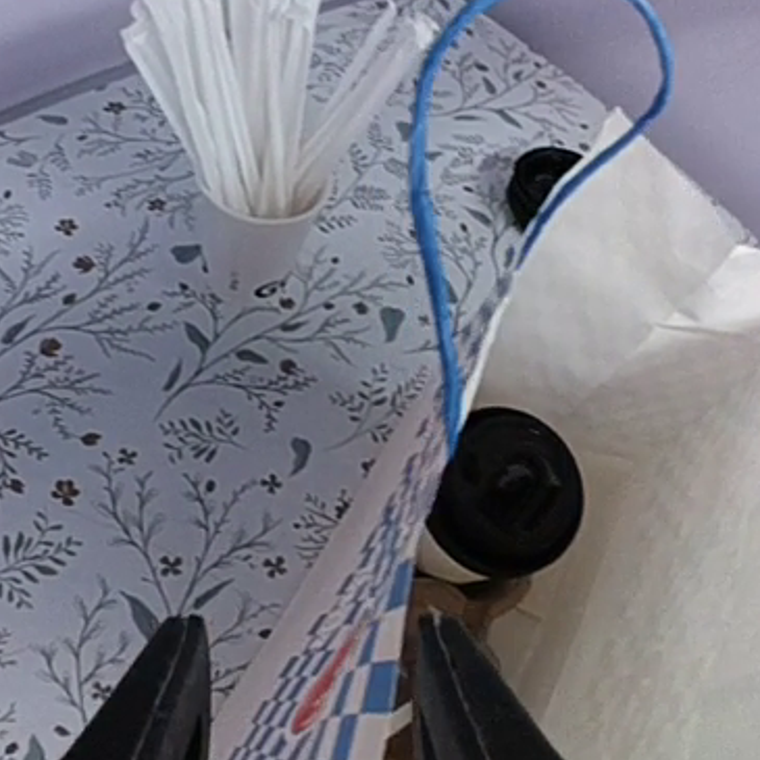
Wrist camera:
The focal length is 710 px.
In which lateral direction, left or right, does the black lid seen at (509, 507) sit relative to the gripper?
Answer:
Looks like right.
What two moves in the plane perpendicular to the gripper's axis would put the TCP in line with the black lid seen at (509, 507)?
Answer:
Move 9.5 centimeters to the right and 14.8 centimeters down.
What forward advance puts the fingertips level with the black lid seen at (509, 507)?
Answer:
About 18.6 centimeters, forward only.
